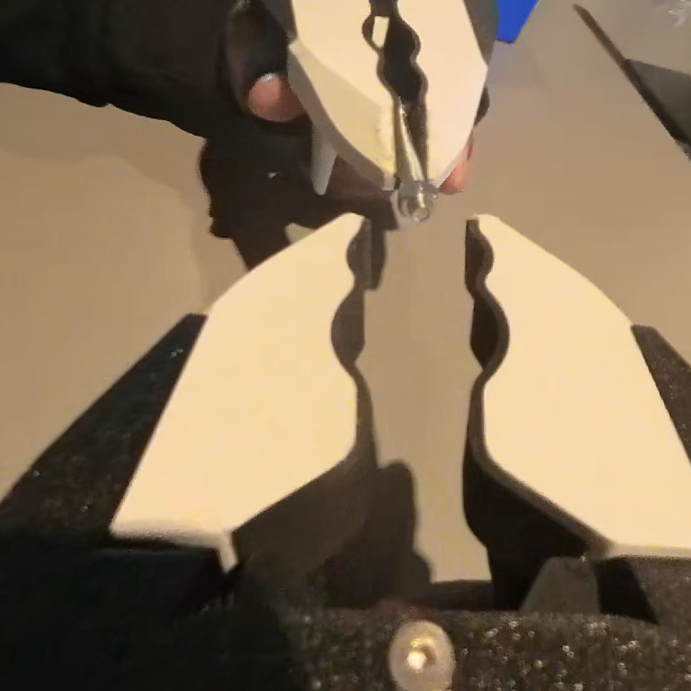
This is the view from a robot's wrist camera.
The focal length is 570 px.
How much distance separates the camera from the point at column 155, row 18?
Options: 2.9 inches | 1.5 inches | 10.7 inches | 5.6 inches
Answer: 10.7 inches
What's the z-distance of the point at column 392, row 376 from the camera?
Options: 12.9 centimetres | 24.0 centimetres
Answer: 24.0 centimetres
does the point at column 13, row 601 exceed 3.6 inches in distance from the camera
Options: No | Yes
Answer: No
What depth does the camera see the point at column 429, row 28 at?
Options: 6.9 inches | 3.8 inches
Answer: 6.9 inches
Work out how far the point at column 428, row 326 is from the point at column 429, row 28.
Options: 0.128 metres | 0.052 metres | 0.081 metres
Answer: 0.128 metres
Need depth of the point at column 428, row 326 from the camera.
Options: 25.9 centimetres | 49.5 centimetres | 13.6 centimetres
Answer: 25.9 centimetres
